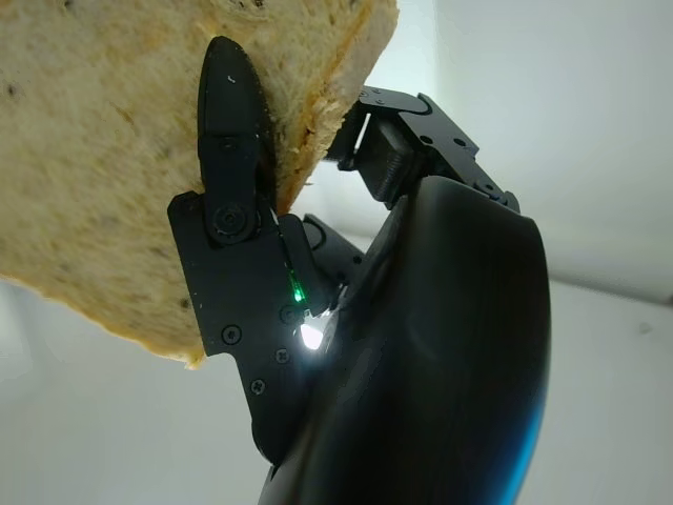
Q1. How far does the camera sit from the surface at <248, 251>? (in mm) Answer in JSON.
A1. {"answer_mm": 78}

Q2. Report the depth value at the surface at <230, 253>. (in mm) Answer in JSON.
A2. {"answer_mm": 78}

Q3. What distance is the surface at <286, 371> from the camera at? (in mm) Answer in JSON.
A3. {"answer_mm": 75}

Q4. What's the as-the-crow-flies distance from the surface at <248, 251> to the surface at <286, 371>? (in mm) Answer in JSON.
A4. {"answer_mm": 30}

